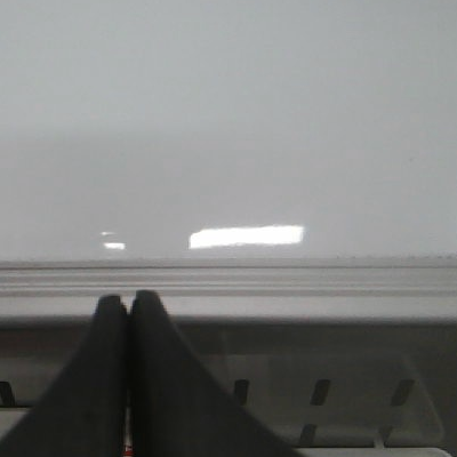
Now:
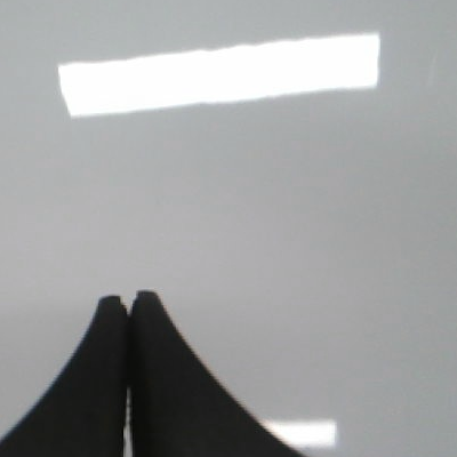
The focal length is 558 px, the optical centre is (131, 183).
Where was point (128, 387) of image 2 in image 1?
on the gripper
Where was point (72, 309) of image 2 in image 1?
[37, 74]
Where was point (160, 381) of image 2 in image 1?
on the gripper
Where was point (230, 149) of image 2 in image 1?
out of view
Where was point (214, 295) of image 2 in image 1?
[203, 57]
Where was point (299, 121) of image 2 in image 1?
out of view
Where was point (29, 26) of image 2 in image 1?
out of view
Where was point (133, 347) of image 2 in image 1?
on the gripper
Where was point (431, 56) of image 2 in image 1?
out of view
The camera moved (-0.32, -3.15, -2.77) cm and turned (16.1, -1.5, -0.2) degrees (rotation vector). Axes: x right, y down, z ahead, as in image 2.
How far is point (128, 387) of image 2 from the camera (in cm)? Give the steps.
In image 1: it moves with the camera, so can't triangulate
Depth ≈ 8.9 cm
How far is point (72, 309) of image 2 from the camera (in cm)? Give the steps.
In image 1: (37, 74)
Lens distortion: small
Without the rotation = (37, 74) rotated by (-16.1, 1.5, 0.2) degrees = (53, 232)
Parallax in y = 232 − 309 = -77 px
Pixels from centre = 232 − 183 = 49 px
Depth = (focal length × move down − pixels from centre × move ahead) ÷ parallax = (558 × (-3.15) − 49 × (-2.77)) ÷ (-77) = (-1757.7 − (-135.73)) ÷ (-77) = -1621.97 ÷ (-77) = 21.1 cm
